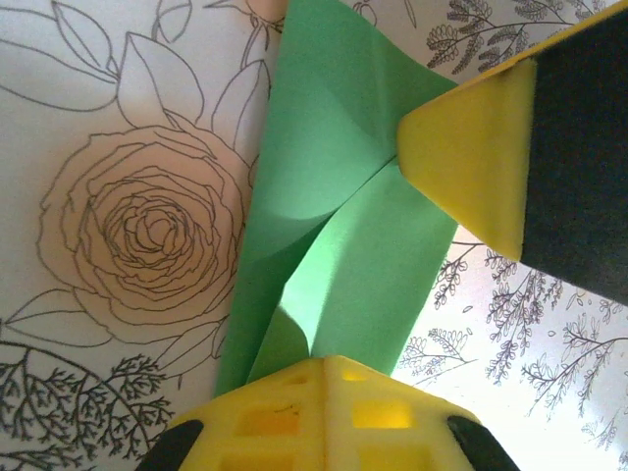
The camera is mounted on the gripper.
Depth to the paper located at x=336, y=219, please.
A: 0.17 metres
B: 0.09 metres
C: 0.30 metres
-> B: 0.09 metres
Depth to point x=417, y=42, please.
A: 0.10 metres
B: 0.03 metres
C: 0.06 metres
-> A: 0.10 metres
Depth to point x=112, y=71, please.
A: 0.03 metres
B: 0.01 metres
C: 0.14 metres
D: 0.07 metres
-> D: 0.07 metres
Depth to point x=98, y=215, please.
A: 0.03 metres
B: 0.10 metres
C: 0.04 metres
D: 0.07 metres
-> D: 0.07 metres
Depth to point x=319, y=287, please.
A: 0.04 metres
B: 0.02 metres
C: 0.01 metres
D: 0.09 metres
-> D: 0.09 metres
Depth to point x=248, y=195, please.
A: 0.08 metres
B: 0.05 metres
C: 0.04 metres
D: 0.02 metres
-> A: 0.08 metres
